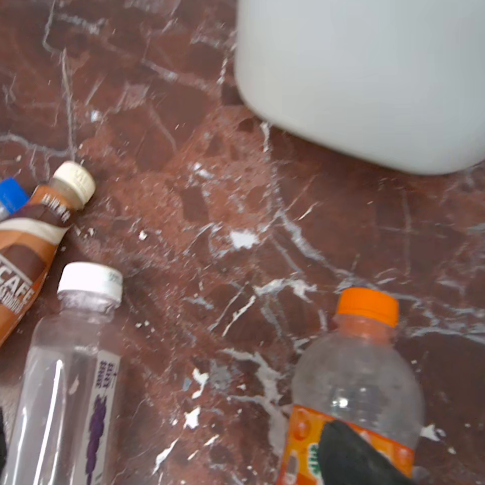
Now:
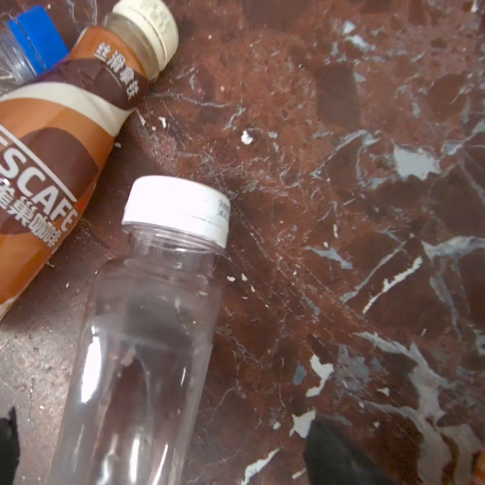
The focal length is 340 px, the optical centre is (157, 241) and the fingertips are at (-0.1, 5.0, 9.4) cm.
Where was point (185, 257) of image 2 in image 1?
[94, 306]
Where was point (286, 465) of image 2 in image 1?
[183, 450]
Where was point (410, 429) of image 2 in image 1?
[261, 411]
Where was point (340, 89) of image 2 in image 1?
[195, 201]
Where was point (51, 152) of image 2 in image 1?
[16, 257]
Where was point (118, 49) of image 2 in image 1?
[55, 197]
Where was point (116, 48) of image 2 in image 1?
[54, 196]
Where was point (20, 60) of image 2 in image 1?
[0, 207]
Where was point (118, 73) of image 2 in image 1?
[55, 209]
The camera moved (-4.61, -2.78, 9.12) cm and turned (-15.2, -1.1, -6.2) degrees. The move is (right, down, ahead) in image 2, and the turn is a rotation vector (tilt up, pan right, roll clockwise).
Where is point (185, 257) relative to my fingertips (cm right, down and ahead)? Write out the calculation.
Same point in image 1: (94, 306)
Lens distortion: small
Corrected for the turn = (94, 306) rotated by (15.2, 1.1, 6.2) degrees = (100, 208)
Disparity in x = 100 - 185 = -85 px
Pixels from centre = 100 - 157 = -57 px
Depth = (focal length · move right - pixels from centre · move ahead) / disparity = (340 · (-4.61) - (-57) · 9.12) / (-85) = (-1567.4 - (-519.84)) / (-85) = -1047.56 / (-85) = 12.3 cm
Right of the camera = (x - centre x) · depth / focal length = (185 - 157) · 12.3 / 340 = 1.0 cm
Down from the camera = (y - centre y) · depth / focal length = (257 - 241) · 12.3 / 340 = 0.6 cm
Offset = (right, down, depth) - fingertips = (1.0, 0.6, 12.3) - (-0.1, 5.0, 9.4) = (1.1, -4.4, 2.9) cm
Between the fingers? no
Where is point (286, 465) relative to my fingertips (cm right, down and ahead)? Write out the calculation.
Same point in image 1: (183, 450)
Lens distortion: small
Corrected for the turn = (183, 450) rotated by (15.2, 1.1, 6.2) degrees = (171, 343)
Disparity in y = 343 - 465 = -122 px
Pixels from centre = 343 - 241 = 102 px
Depth = (focal length · move down - pixels from centre · move ahead) / disparity = (340 · (-2.78) - 102 · 9.12) / (-122) = (-945.2 - 930.24) / (-122) = -1875.44 / (-122) = 15.4 cm
Right of the camera ≈ 5.9 cm
Down from the camera ≈ 9.5 cm
Offset = (right, down, depth) - fingertips = (5.9, 9.5, 15.4) - (-0.1, 5.0, 9.4) = (6.0, 4.5, 6.0) cm
Between the fingers? no
